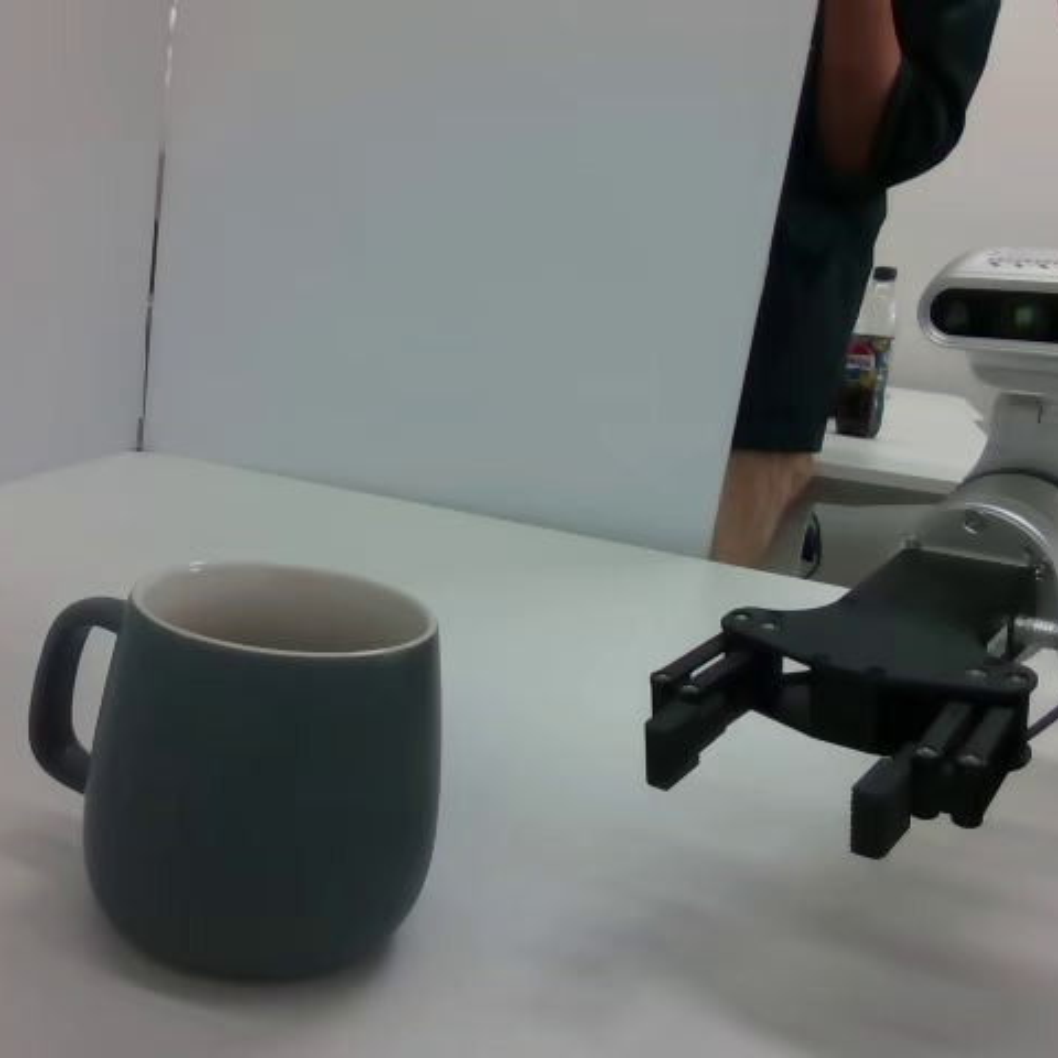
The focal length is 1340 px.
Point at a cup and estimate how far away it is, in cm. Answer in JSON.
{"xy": [256, 781], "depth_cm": 32.8}
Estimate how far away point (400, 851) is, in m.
0.353
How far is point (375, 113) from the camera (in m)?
0.870
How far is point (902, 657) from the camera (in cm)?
36.5
